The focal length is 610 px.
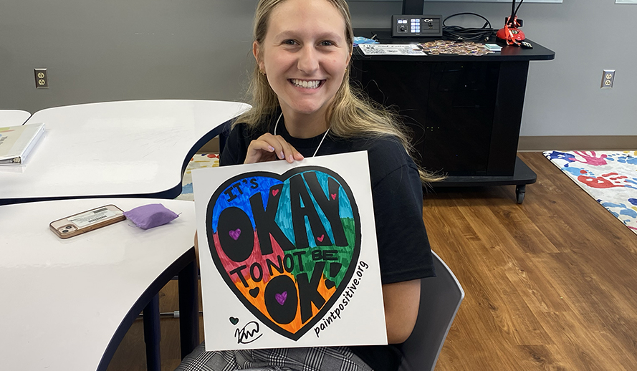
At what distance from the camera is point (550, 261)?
8.16 ft

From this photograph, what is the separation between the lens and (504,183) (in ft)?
9.81

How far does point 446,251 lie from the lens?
2.53 m

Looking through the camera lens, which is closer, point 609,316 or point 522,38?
point 609,316

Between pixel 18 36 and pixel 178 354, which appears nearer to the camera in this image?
pixel 178 354

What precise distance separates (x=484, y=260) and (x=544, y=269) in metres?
0.23

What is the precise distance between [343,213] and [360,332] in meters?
0.19

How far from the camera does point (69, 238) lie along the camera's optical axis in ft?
3.65

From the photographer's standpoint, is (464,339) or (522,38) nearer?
(464,339)

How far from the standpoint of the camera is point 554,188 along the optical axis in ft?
10.5

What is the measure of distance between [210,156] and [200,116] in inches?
65.1

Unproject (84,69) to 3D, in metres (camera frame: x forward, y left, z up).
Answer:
(3.25, 1.27, 0.63)

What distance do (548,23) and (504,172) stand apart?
38.4 inches

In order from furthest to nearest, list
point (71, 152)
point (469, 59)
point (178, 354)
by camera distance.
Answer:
point (469, 59)
point (178, 354)
point (71, 152)

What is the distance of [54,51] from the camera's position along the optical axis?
3197mm

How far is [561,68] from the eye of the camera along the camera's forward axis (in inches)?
140

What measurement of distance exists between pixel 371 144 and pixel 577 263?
68.1 inches

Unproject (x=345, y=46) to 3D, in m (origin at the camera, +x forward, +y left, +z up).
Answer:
(1.11, -0.05, 0.25)

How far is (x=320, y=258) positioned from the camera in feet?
3.24

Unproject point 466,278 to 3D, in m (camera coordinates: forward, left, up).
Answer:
(2.34, -0.55, -0.35)

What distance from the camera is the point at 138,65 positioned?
3.28m

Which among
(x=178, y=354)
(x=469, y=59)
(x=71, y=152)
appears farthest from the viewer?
(x=469, y=59)

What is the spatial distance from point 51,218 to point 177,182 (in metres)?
0.29
